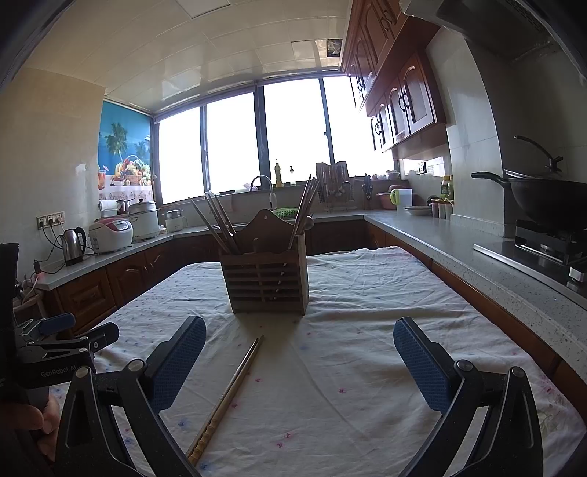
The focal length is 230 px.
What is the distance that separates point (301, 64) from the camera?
162.6cm

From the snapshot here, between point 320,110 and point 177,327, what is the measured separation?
225.5 centimetres

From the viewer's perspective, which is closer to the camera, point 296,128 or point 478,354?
point 478,354

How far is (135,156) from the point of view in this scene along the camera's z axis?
1.780 m

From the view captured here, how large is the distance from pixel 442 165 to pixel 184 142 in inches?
97.78

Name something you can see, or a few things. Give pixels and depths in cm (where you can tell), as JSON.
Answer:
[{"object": "wok", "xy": [547, 204]}, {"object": "slatted wooden utensil holder", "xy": [268, 281], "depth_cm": 38.3}]

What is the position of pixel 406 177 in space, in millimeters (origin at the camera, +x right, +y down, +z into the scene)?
(997, -692, 1841)

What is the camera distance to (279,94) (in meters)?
1.925

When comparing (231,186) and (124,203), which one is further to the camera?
(231,186)

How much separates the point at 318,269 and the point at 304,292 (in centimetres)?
21.3

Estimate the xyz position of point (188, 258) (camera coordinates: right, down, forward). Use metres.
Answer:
(-0.847, 0.052, 1.594)

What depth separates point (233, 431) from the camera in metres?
0.158

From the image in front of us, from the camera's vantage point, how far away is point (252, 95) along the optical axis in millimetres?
1942

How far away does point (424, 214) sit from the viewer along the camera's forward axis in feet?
3.732

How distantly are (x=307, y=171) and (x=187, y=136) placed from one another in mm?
1433

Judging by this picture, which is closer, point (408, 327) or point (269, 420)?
point (408, 327)

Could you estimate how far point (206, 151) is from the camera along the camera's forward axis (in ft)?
6.925

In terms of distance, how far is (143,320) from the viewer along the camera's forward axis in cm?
37.9
